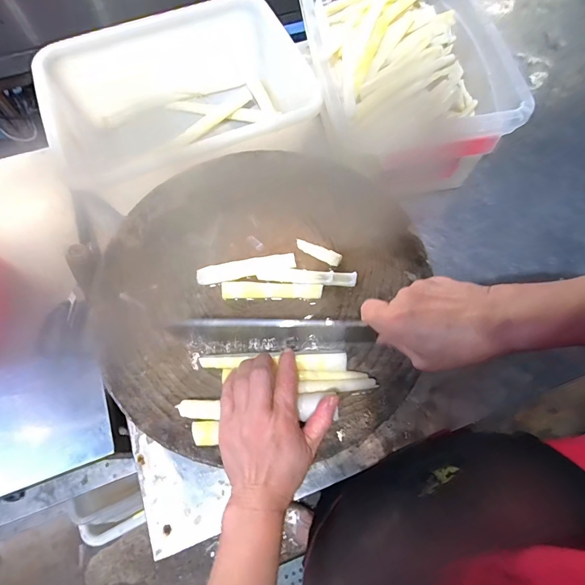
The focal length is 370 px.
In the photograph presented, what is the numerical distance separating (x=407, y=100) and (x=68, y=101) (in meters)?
0.542

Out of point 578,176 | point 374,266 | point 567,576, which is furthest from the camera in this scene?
point 578,176

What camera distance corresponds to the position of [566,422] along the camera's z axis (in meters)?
1.306

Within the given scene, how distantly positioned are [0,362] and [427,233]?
0.669m

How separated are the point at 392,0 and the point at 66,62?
1.690 ft

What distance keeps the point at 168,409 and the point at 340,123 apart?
0.416 meters

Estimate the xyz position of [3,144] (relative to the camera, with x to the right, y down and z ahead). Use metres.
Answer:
(-0.947, -0.483, 1.218)

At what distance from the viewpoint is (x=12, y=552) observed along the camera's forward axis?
42.74 inches

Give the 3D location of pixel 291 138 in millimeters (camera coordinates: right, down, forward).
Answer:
(-1, -222, 531)

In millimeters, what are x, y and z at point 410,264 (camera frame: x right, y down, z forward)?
(145, -33, 448)

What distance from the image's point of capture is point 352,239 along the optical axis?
0.466 m

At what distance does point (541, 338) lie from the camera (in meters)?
0.257

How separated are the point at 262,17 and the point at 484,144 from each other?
1.452 feet

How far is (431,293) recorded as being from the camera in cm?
29.6

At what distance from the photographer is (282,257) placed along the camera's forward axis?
1.489 feet

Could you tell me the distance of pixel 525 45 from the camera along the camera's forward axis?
0.791 metres

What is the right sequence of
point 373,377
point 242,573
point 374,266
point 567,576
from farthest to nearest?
1. point 374,266
2. point 373,377
3. point 242,573
4. point 567,576

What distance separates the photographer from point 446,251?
0.599 metres

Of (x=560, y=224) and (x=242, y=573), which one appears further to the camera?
(x=560, y=224)

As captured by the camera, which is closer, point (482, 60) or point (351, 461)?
point (351, 461)

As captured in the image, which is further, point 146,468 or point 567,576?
point 146,468

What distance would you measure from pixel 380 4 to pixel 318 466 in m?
0.640

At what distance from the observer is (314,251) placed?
45.3 centimetres
